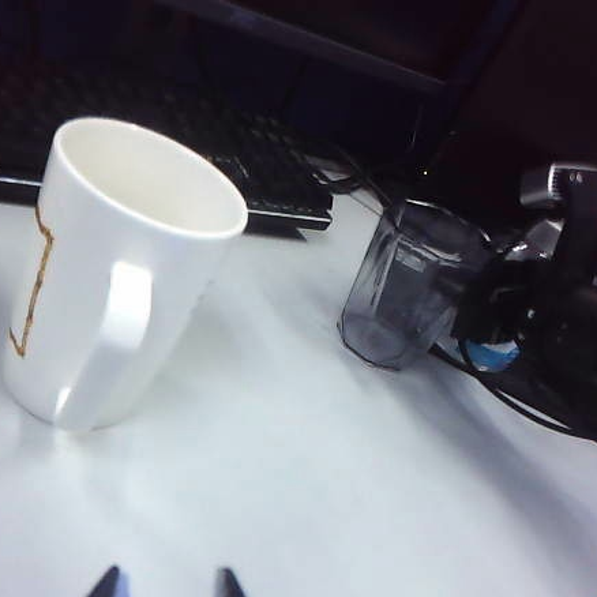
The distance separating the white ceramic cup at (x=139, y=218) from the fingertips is 14.8cm.
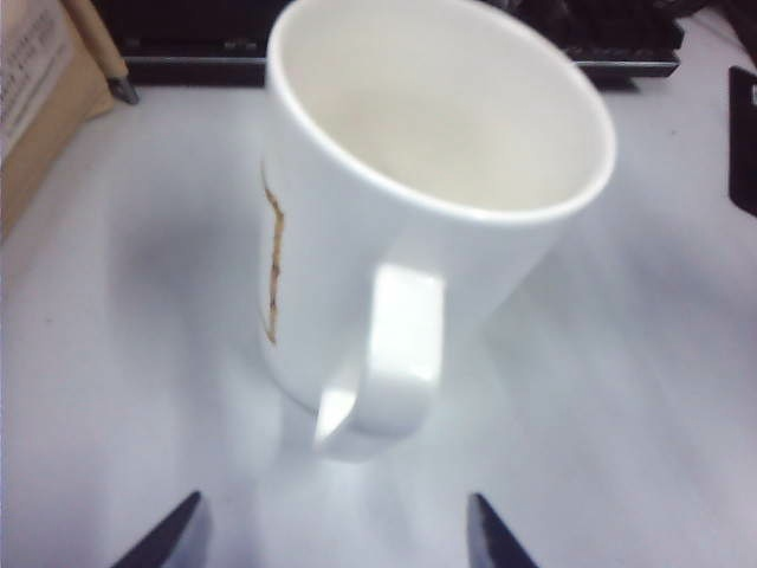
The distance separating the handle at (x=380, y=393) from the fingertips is 2.2cm.
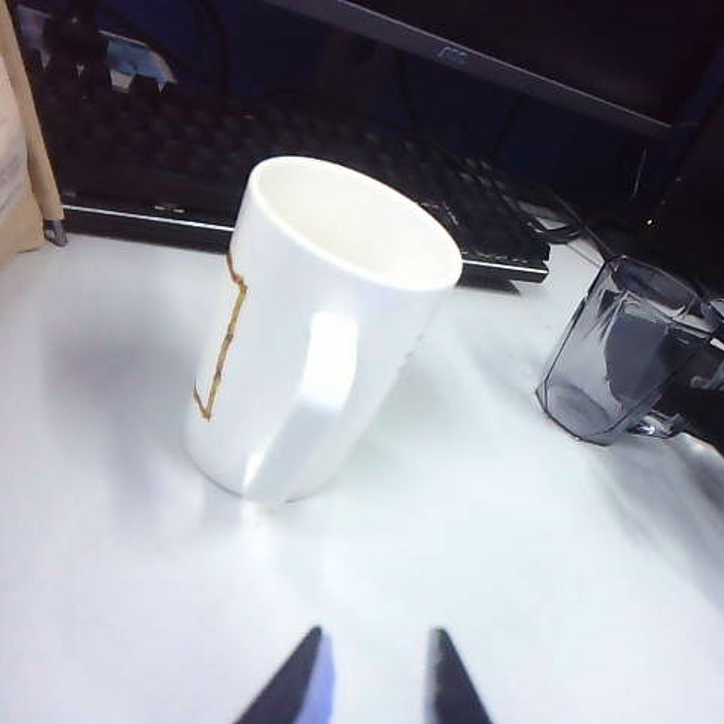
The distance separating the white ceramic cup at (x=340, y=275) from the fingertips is 14.4cm.
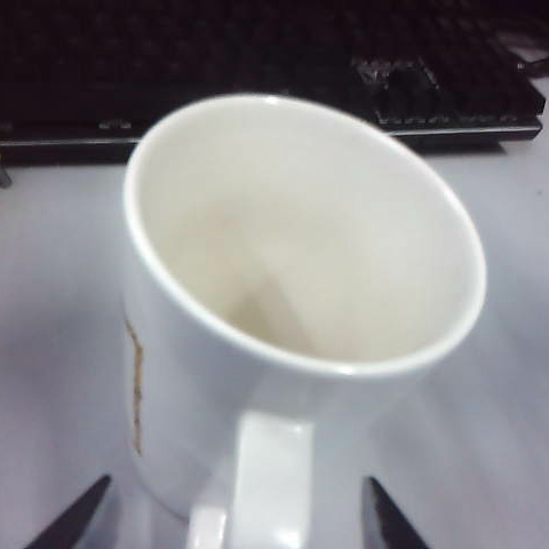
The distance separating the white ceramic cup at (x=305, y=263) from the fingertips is 8.1cm.
